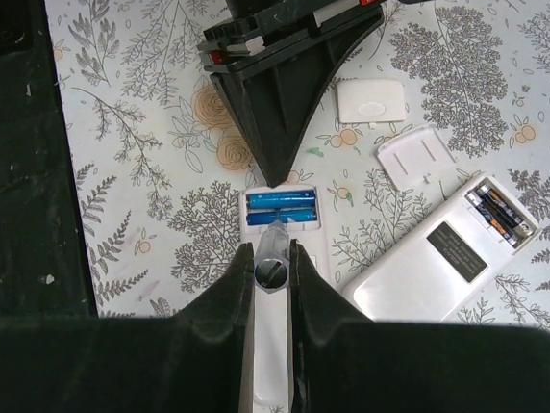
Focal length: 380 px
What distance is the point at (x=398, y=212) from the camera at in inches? The point at (x=398, y=212) is at a depth of 10 inches.
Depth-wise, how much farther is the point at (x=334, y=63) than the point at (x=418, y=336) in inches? Seen from the camera, the point at (x=334, y=63) lies further off than the point at (x=418, y=336) by about 7 inches.
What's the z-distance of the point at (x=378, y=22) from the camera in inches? Looking through the camera, the point at (x=378, y=22) is about 9 inches away.
